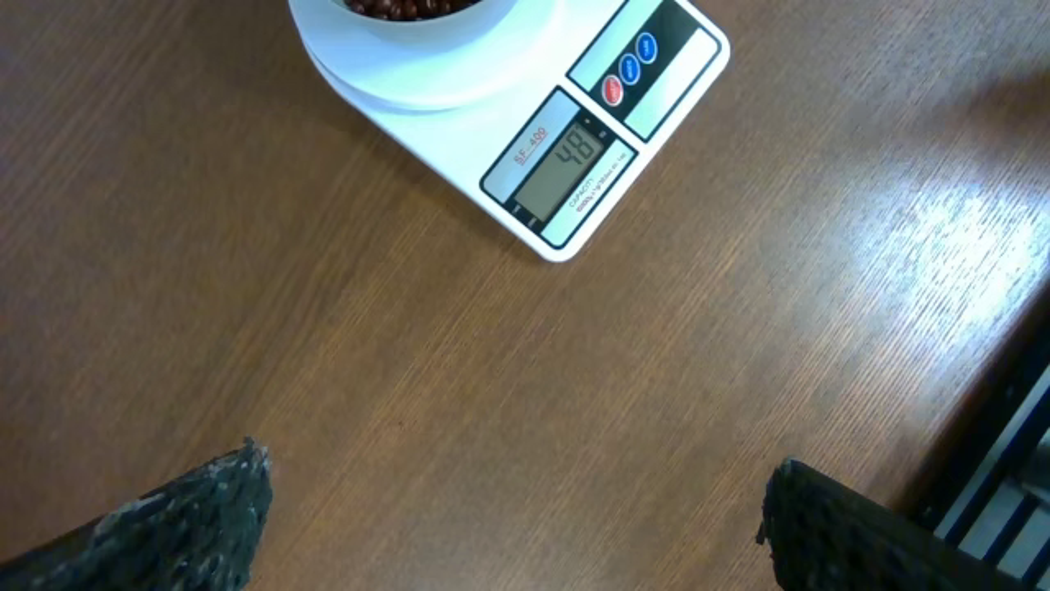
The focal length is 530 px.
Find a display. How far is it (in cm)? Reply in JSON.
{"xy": [578, 150], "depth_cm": 28.0}
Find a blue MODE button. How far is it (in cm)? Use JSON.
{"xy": [647, 41], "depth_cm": 28.0}
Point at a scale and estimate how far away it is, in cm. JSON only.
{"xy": [537, 112], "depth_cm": 27.7}
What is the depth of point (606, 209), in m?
0.28
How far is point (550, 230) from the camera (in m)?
0.28
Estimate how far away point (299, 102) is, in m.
0.31
